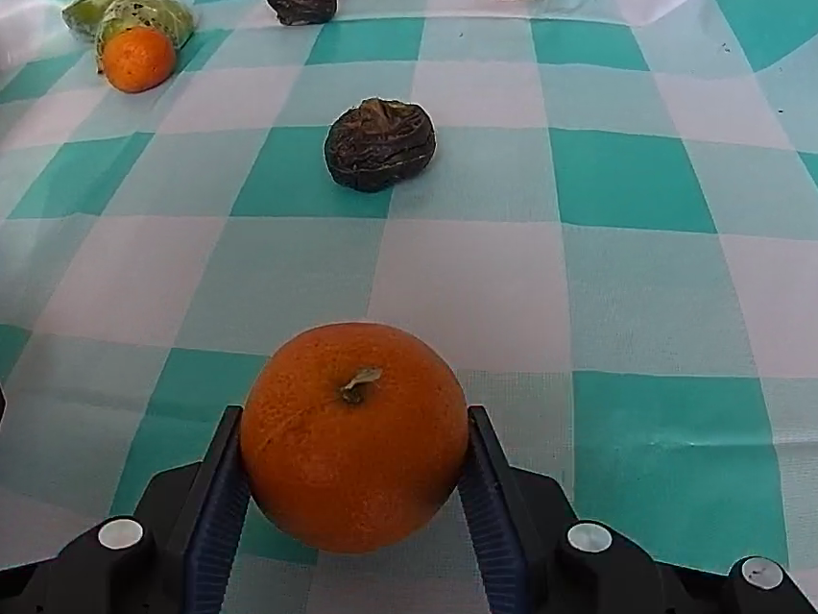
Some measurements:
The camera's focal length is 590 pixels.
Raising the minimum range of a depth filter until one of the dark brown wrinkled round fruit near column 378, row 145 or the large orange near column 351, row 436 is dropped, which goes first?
the large orange
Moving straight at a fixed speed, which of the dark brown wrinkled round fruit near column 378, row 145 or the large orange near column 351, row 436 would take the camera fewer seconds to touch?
the large orange
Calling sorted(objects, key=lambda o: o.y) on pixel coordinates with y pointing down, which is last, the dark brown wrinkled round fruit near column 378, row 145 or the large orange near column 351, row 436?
the large orange
